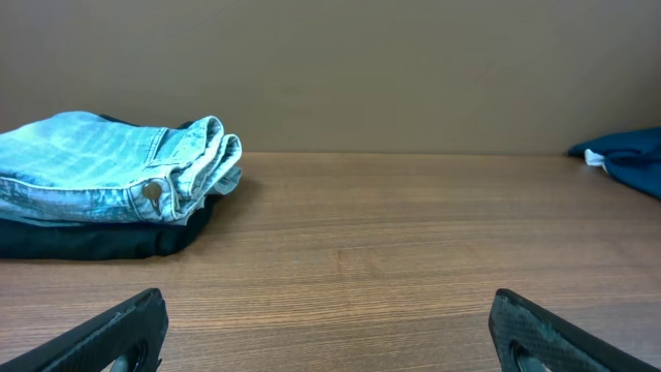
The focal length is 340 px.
am i left of the blue fabric at <81, 160>
Reply YES or NO.
=> NO
Is the tool tip left of the black cloth at <95, 242>? Reply YES or NO.
=> NO
With 20 inches more along my pointing direction, would I still be short of the blue fabric at <81, 160>? Reply YES or NO.
=> NO
Still short of the black cloth at <95, 242> after the jaws advance 12 inches straight ahead? Reply YES or NO.
=> NO
